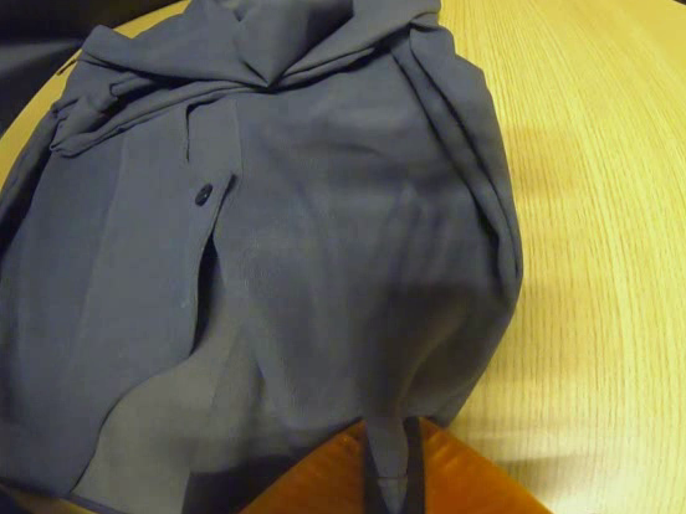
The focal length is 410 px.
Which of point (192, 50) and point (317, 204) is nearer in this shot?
point (317, 204)

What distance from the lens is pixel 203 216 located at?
209mm

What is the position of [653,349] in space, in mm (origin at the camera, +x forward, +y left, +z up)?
(127, -130, -45)

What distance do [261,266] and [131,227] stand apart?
0.112 m

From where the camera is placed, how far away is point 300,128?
22.9 cm

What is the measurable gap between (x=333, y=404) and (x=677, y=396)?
0.148 metres

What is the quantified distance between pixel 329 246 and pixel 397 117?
10.0 cm

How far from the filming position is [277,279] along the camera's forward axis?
176 mm

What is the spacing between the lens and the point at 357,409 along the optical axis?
0.146 m

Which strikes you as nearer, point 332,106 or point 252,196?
point 252,196

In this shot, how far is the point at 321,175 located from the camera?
0.670 feet

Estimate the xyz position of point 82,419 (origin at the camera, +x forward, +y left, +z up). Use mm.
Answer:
(177, 155, -105)

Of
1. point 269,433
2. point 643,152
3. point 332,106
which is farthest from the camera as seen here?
point 332,106

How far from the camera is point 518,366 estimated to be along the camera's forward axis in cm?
14.4

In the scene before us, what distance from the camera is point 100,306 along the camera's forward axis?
0.209 m

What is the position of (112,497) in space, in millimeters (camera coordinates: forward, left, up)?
(150, 132, -146)

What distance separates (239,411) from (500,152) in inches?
7.33

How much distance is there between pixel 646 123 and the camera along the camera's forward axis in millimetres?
181

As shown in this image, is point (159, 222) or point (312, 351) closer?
point (312, 351)

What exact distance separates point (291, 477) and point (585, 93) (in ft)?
0.921

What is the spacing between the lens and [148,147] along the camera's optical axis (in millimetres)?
257

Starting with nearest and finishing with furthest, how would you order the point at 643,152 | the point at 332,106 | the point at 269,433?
the point at 269,433
the point at 643,152
the point at 332,106

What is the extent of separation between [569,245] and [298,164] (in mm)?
148
